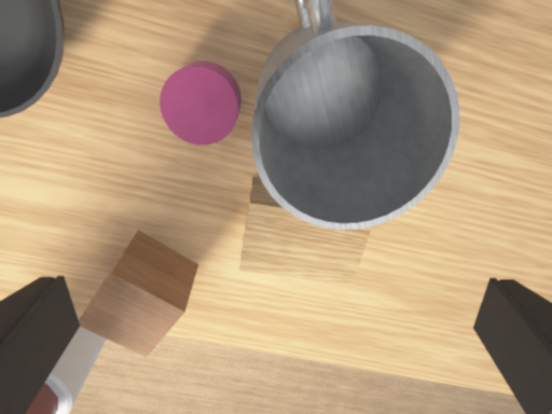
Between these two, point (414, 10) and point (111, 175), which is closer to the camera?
point (414, 10)

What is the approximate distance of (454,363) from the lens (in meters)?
0.356

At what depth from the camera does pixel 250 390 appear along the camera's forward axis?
1540mm

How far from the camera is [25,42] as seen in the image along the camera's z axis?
0.725 ft

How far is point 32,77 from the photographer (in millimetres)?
222

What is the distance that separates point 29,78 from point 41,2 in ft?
0.141

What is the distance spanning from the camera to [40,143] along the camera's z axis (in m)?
0.253

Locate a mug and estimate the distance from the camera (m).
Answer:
(352, 121), 0.245 m

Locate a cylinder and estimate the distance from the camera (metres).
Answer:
(201,102), 0.216 metres

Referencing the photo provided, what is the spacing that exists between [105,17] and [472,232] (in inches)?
11.53

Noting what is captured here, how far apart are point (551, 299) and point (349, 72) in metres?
0.267

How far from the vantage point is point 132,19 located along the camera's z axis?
0.220 meters

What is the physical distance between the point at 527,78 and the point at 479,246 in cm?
12.7

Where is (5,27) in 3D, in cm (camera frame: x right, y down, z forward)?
(-15.7, -10.4, 21.7)

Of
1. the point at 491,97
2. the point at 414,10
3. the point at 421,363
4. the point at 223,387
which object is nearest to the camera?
the point at 414,10

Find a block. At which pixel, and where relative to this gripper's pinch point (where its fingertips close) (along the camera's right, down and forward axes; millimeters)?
(297,244), offset (13, 2, 155)

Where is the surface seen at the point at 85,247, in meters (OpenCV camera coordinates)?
(-0.148, 0.032, 0.291)

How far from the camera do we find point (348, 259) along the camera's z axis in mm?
248

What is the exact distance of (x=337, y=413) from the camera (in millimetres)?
1614

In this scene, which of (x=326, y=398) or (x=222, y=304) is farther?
(x=326, y=398)
